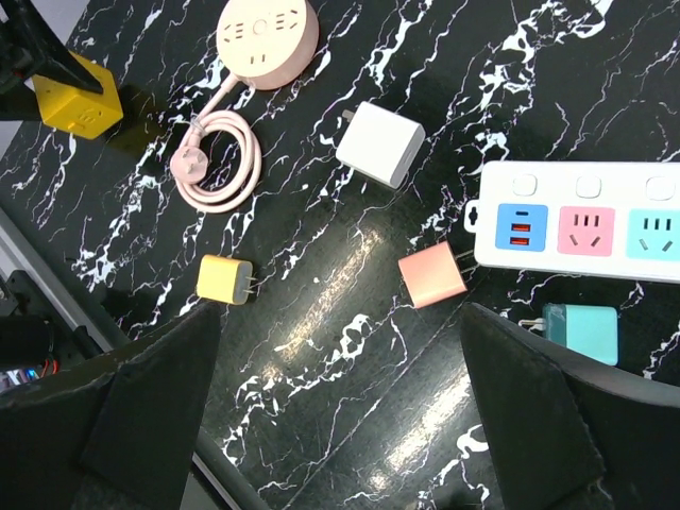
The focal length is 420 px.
Test item: indicate whether the teal plug is located left or right of the gripper.

right

If the hand keeps moving straight where it points, how far until the fingertips are level with the teal plug?

65 mm

